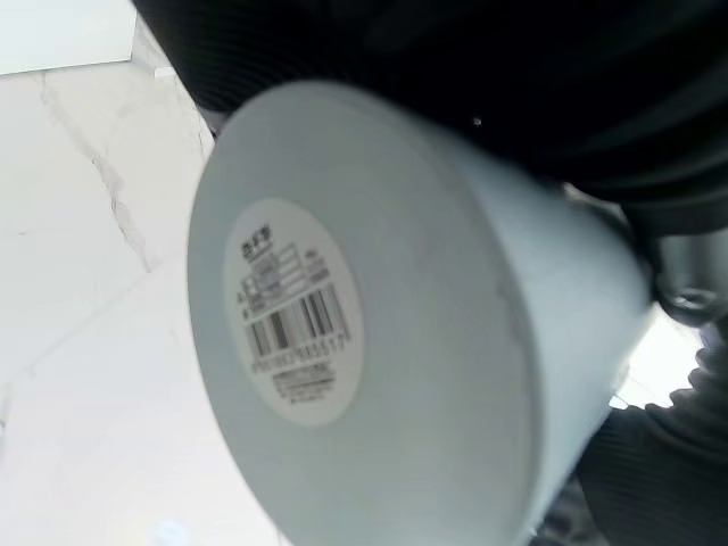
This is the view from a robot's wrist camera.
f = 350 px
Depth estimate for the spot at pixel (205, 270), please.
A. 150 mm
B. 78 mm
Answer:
B
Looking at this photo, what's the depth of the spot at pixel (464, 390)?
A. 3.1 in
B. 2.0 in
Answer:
B
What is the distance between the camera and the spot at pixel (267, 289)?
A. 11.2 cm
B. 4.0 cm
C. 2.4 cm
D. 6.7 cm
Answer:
D
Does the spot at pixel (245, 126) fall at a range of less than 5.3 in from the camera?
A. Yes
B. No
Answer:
A
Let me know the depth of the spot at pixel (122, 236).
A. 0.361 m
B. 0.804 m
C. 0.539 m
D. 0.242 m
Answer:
C
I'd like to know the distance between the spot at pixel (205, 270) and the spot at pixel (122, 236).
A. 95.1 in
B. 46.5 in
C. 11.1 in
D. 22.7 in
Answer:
D
